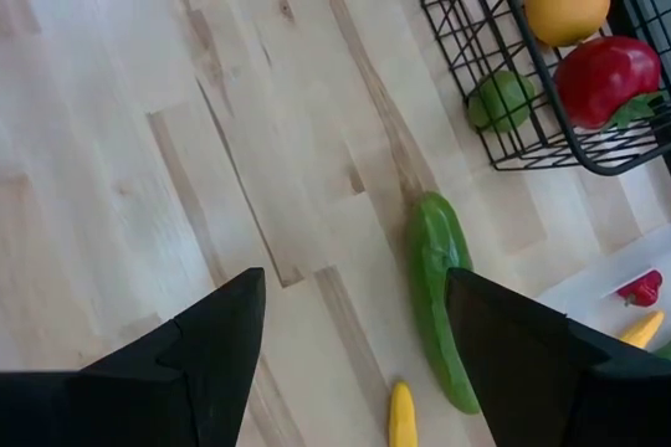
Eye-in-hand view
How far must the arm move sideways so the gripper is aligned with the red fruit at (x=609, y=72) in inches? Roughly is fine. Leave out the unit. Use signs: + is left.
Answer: -8
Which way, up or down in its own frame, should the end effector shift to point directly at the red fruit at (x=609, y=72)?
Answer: up
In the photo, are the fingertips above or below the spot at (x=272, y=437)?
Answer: above
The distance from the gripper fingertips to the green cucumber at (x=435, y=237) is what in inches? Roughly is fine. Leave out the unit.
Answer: 7
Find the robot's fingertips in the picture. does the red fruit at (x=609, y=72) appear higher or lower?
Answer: higher
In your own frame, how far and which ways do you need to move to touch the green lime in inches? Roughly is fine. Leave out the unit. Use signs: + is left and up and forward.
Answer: -4, 1, 8
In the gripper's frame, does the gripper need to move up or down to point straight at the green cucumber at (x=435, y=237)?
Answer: down
